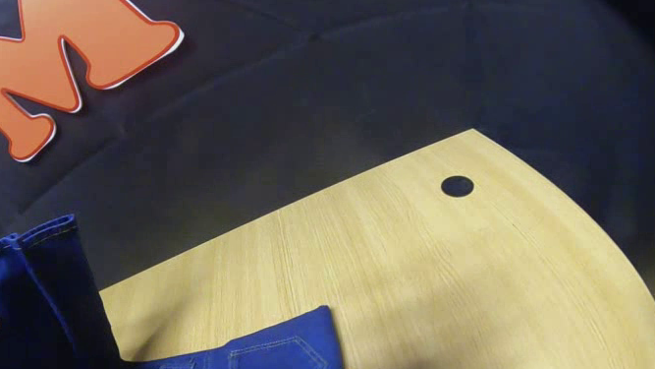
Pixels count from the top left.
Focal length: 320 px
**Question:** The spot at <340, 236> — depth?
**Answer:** 51.1 cm from the camera.

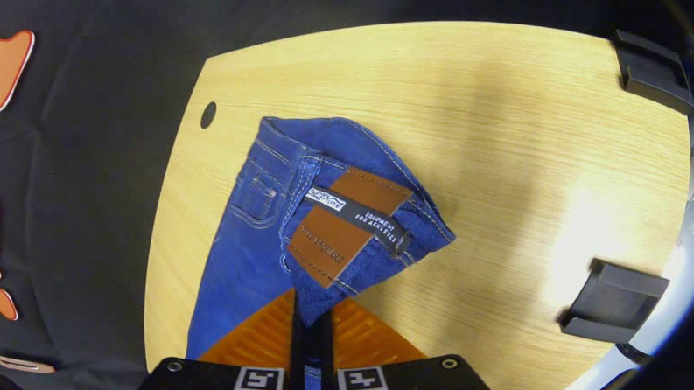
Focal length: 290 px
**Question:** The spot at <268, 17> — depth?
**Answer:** 51.1 cm from the camera.

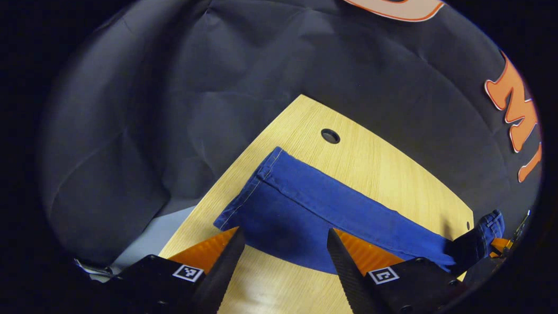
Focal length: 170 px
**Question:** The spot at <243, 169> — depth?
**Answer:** 30.5 cm from the camera.

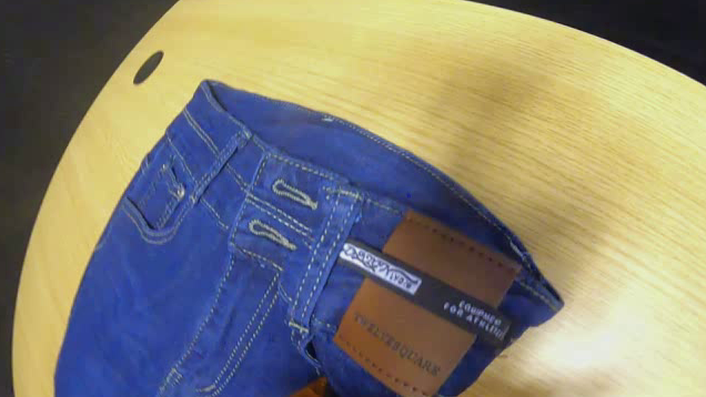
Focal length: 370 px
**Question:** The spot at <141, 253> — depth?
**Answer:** 23.0 cm from the camera.

